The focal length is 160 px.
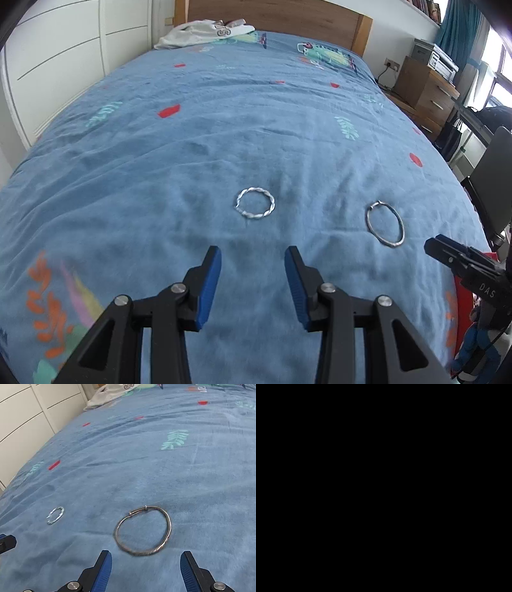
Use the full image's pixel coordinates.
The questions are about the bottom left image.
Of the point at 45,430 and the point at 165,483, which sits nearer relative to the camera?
the point at 165,483

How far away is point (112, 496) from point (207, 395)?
689 millimetres

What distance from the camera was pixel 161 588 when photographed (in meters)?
0.129

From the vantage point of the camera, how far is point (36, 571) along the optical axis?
20.1cm

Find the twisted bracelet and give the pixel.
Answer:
(55, 515)

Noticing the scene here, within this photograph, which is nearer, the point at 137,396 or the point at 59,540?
the point at 59,540

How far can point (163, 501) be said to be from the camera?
213 millimetres

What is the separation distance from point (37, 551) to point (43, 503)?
0.410ft

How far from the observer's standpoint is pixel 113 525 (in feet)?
0.695

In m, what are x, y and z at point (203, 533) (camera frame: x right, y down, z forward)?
(0.082, 0.048, 0.157)

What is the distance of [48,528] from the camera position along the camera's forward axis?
0.258 meters

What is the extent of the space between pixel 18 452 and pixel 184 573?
141.0cm

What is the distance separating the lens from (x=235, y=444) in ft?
0.863

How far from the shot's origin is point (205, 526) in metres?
0.163

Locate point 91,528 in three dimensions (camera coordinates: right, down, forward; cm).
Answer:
(-5.2, 5.7, 22.1)

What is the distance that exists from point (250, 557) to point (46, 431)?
161.8 cm

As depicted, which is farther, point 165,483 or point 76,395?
point 76,395

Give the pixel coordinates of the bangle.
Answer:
(143,531)

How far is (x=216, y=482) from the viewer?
0.205 meters
